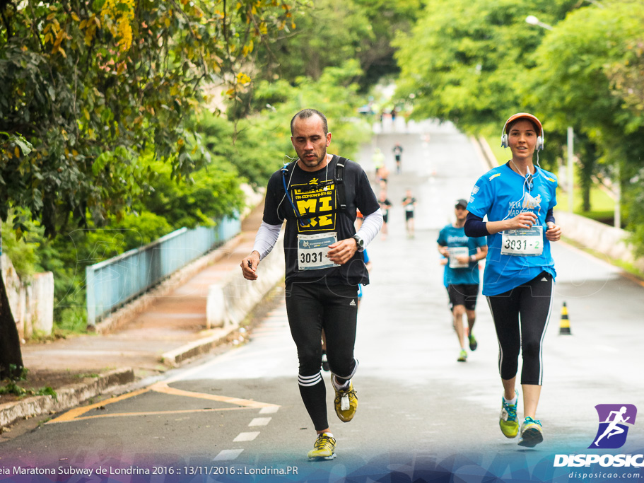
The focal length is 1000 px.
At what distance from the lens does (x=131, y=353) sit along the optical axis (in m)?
14.8

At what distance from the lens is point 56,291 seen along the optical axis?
62.4ft

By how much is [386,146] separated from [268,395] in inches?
2246

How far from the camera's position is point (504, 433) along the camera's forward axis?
6.37 metres

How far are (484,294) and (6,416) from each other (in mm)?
4401

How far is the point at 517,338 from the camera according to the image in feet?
20.7

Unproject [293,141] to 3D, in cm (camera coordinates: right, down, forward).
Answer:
(-16, -58, 572)

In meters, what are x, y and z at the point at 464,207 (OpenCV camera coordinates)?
(1.71, -0.41, 11.94)

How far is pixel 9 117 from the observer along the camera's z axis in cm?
959

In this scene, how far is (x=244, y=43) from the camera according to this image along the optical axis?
9.82 meters

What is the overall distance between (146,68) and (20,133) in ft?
6.11

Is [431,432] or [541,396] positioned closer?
[431,432]

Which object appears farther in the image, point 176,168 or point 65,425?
point 176,168

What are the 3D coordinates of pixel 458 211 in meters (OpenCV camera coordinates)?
(1.63, -0.36, 11.90)

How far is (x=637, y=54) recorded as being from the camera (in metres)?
21.2

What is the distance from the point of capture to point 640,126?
24.2 metres

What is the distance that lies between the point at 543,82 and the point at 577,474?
2193 centimetres

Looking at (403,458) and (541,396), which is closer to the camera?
(403,458)

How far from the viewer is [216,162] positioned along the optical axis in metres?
27.9

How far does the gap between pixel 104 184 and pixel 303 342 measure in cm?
542

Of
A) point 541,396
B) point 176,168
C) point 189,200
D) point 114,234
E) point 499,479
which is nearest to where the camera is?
point 499,479

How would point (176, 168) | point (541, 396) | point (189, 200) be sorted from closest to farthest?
point (541, 396)
point (176, 168)
point (189, 200)

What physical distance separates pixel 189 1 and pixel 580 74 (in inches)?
672
